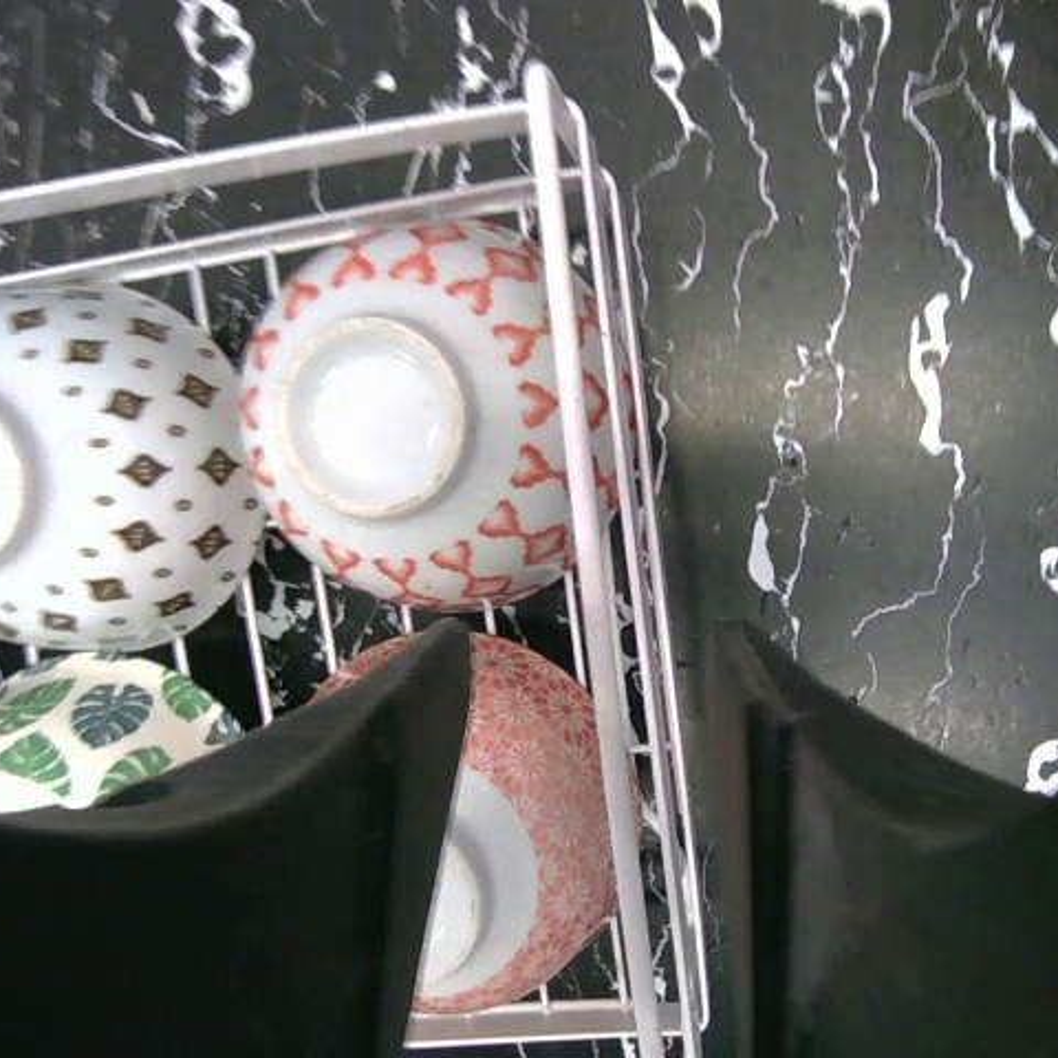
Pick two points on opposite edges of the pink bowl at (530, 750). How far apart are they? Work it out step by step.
Real span ~ 9.3 cm
Edge pixels: (508, 1002), (558, 668)
Apparent span = sqrt((558 - 508)**2 + (1002 - 668)**2) = 338 px
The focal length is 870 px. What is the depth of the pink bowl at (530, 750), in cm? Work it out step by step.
Distance = focal length * real span / apparent span = 870 * 9.3 / 338 = 23.9 cm
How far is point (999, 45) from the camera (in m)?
0.277
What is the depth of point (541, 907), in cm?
23.0
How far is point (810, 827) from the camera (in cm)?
7.7
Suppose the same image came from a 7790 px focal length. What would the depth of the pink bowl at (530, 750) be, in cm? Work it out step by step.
Distance = focal length * real span / apparent span = 7790 * 9.3 / 338 = 214.3 cm
